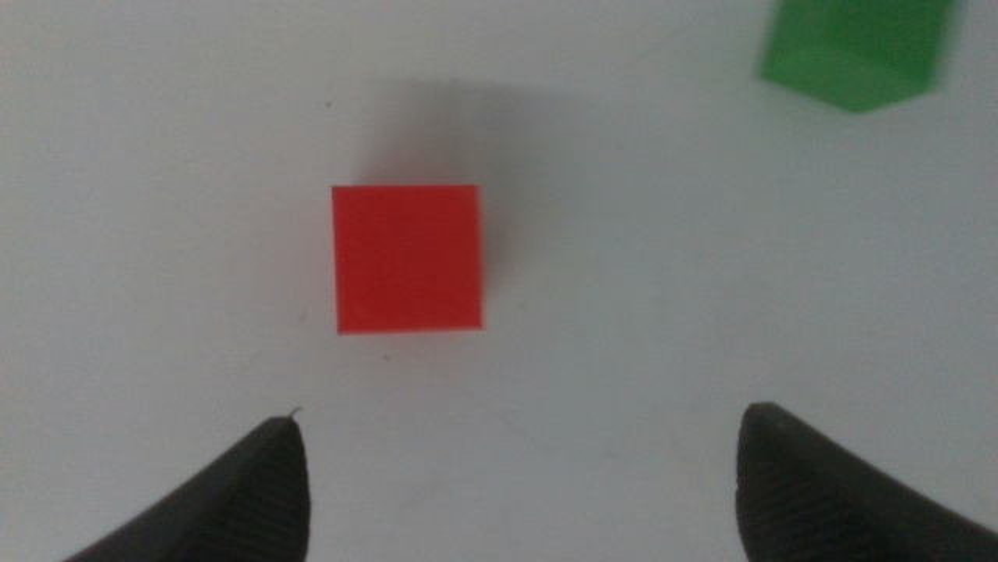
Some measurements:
The distance separating the red cube at pixel x=407, y=256 and the green cube at pixel x=858, y=46 is roughly 7.2 in.
